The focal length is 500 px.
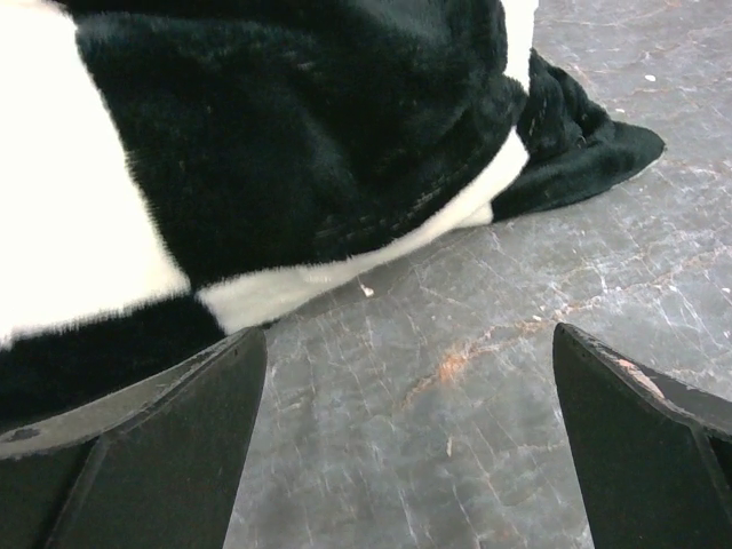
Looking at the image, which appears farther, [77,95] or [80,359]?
[80,359]

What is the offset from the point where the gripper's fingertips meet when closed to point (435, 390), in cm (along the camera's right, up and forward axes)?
(1.8, -3.3, 6.9)

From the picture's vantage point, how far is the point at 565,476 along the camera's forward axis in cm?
19.5

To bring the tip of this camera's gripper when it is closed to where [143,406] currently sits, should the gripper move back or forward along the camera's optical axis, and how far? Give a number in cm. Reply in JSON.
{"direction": "back", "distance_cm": 5.6}

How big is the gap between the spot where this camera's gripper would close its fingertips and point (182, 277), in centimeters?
7.1

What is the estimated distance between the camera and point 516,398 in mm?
214

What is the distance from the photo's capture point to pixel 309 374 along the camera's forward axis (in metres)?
0.224

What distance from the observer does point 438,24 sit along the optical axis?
0.492 feet

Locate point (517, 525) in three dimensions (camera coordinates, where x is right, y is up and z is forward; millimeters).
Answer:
(59, -97, 185)

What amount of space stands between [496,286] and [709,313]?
111mm

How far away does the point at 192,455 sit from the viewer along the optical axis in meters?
0.103

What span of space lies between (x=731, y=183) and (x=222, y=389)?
0.326m

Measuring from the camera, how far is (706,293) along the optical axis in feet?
0.800

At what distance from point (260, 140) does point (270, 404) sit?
119mm

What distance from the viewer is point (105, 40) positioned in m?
0.127

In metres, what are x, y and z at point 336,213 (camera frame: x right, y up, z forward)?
(-0.009, 0.020, 0.162)

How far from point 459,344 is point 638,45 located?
322 mm

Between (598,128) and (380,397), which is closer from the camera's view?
(380,397)

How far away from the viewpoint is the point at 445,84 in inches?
6.17

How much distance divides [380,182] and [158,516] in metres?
0.114

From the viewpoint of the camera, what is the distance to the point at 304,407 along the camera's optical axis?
0.705 ft

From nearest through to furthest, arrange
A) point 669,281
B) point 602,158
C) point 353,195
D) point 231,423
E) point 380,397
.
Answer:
point 231,423 → point 353,195 → point 380,397 → point 669,281 → point 602,158

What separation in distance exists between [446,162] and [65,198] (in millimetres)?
116

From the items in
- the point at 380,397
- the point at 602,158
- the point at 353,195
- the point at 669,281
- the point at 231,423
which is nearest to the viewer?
the point at 231,423

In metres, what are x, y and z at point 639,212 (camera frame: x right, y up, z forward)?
(0.162, 0.037, 0.277)

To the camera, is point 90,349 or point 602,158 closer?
point 90,349

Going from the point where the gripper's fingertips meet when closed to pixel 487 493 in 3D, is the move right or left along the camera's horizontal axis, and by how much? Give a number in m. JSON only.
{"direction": "right", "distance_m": 0.036}
